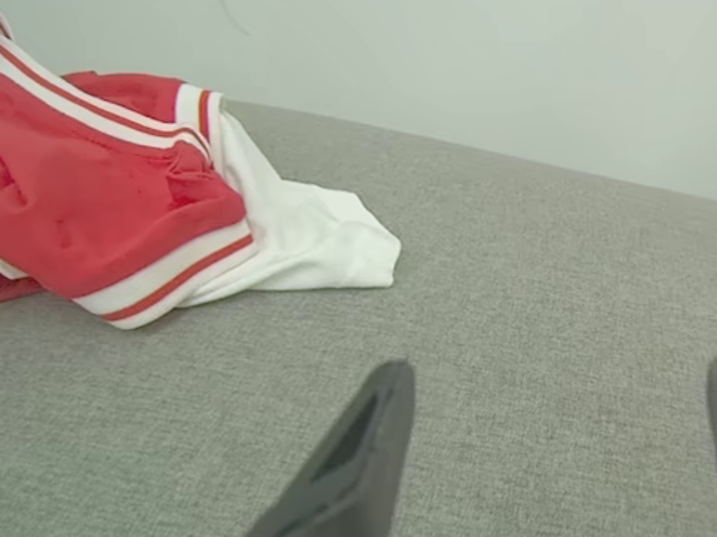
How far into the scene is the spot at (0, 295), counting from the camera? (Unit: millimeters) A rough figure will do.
299 millimetres
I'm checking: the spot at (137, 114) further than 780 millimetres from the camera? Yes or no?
no
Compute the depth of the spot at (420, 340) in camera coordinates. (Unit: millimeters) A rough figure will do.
276 millimetres
